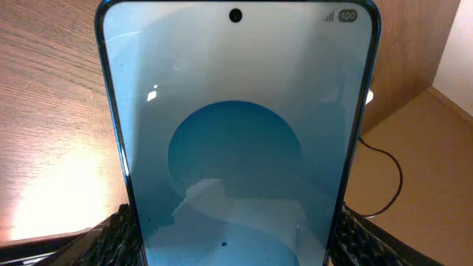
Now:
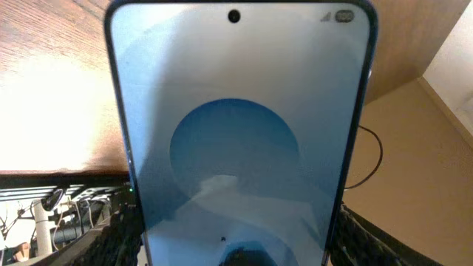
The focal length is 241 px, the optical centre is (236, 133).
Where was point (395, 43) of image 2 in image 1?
[391, 62]
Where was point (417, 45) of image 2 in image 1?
[416, 60]
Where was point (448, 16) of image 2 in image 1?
[437, 30]
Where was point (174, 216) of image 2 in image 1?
moved
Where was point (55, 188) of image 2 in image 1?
hidden
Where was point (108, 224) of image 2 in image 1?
on the gripper
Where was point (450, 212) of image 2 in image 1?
out of view
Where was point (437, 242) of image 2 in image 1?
out of view
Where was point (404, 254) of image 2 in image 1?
on the gripper
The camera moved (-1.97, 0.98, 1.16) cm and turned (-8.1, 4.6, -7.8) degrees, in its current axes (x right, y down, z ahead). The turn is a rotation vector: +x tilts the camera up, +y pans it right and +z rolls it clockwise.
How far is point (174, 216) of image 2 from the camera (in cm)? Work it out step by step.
Match in image 1: it moved, so can't triangulate
Depth by eye ≈ 8.7 cm
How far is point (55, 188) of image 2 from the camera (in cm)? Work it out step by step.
Match in image 1: hidden, so can't triangulate
Depth by eye ≈ 41.8 cm
